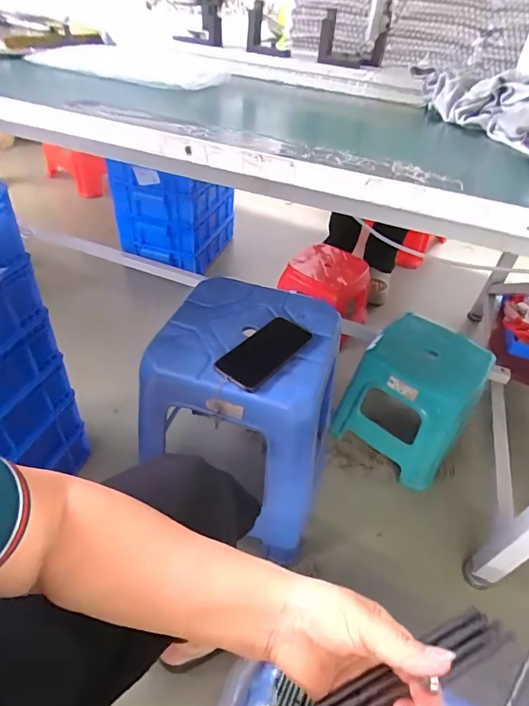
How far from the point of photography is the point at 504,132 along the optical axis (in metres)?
0.43

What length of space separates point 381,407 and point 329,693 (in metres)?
0.82

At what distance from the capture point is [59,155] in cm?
191.5

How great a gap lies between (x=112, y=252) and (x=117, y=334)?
34.1cm

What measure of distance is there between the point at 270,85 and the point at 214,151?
39.0cm

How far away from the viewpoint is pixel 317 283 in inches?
48.20

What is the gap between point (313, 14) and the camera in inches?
31.06

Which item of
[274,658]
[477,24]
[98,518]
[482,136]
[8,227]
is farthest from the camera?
[477,24]

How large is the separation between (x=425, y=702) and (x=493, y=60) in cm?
92.3

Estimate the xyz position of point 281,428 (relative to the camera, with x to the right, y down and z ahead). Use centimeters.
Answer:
(2.5, 10.9, 58.8)

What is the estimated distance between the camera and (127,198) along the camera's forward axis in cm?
139.3

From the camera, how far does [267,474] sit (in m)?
0.65

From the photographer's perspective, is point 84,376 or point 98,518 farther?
point 84,376

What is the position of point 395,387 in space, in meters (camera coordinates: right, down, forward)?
(0.275, 0.073, 0.861)

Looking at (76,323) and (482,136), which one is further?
(76,323)

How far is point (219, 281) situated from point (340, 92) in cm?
36.8

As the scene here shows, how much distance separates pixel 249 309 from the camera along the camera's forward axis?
2.392 ft

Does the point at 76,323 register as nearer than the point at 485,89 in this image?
No

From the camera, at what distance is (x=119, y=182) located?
1363 mm

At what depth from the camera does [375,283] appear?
1.41m

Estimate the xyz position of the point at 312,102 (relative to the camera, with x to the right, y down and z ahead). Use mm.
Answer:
(73, -383, 626)

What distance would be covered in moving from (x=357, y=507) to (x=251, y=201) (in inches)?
54.96

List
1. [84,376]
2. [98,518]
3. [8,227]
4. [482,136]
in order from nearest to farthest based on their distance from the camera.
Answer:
[98,518], [482,136], [8,227], [84,376]
